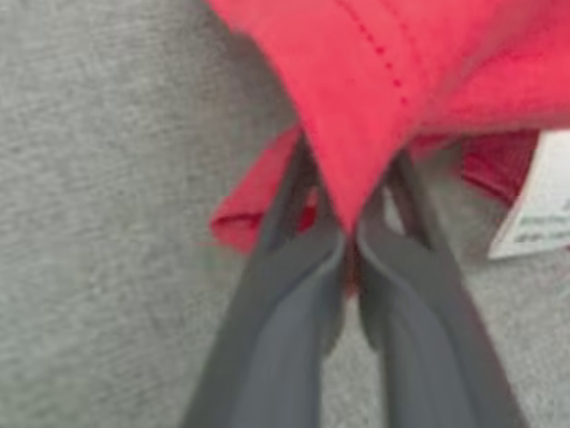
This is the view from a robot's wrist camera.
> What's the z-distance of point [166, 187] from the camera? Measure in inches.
Approx. 6.0 inches
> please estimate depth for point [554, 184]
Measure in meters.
Approx. 0.138 meters
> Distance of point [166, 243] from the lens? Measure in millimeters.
Approx. 151 millimeters
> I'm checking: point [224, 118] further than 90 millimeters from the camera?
Yep
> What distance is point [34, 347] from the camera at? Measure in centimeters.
Approx. 14.2 centimeters
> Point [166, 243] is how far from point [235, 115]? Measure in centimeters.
Approx. 3.2 centimeters
